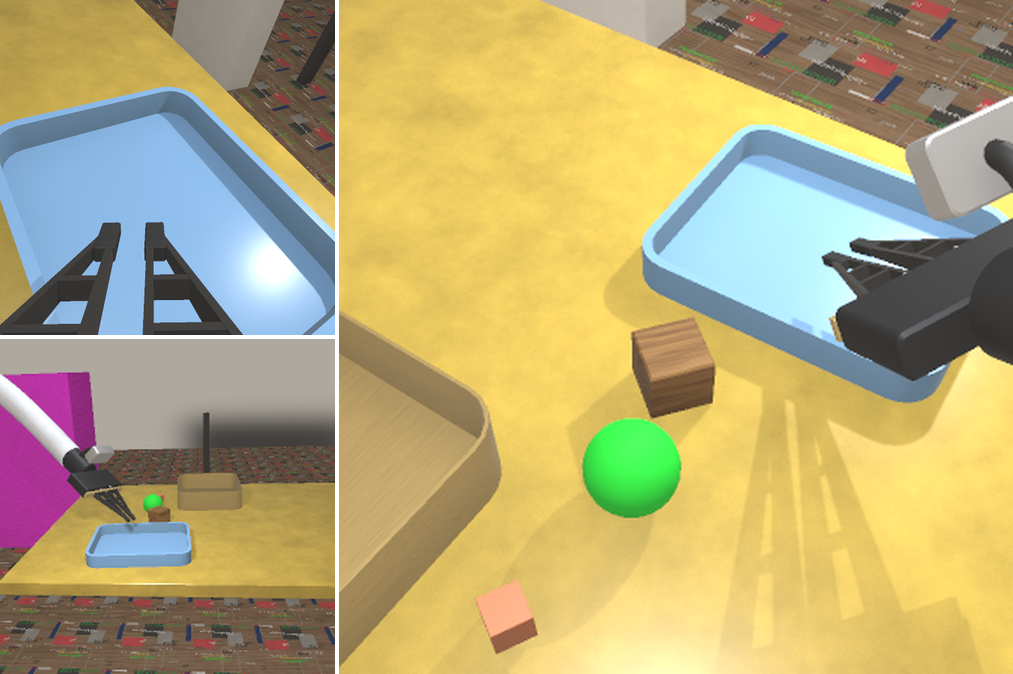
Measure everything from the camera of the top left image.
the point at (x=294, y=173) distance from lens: 287 mm.
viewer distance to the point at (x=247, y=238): 227 mm.
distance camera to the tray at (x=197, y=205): 240 mm.
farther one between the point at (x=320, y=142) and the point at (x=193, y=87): The point at (x=320, y=142).
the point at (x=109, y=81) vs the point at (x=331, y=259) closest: The point at (x=331, y=259).
